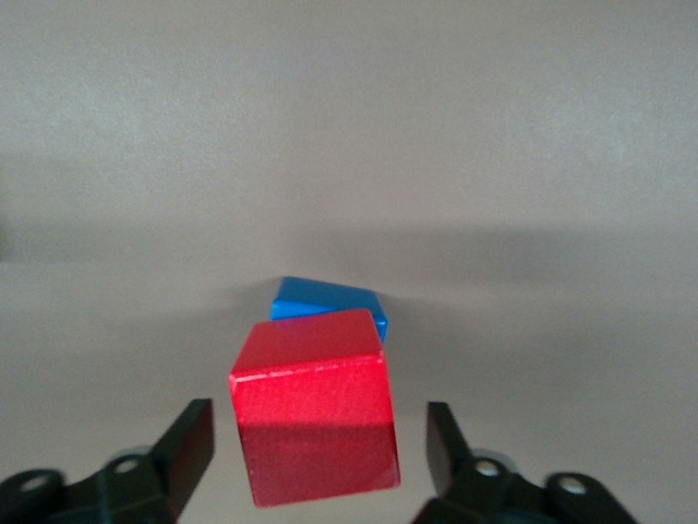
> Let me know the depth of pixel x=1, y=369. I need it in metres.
About 0.216 m
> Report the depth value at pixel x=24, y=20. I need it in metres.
About 0.191 m
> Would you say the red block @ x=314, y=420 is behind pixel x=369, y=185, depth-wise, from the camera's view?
No
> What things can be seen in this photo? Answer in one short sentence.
A red block, a blue block and two black gripper fingers are in view over a plain grey surface.
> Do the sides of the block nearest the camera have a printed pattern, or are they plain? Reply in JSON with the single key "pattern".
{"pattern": "plain"}
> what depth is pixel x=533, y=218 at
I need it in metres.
About 0.215 m
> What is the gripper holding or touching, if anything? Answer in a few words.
Nothing; its fingers are open.
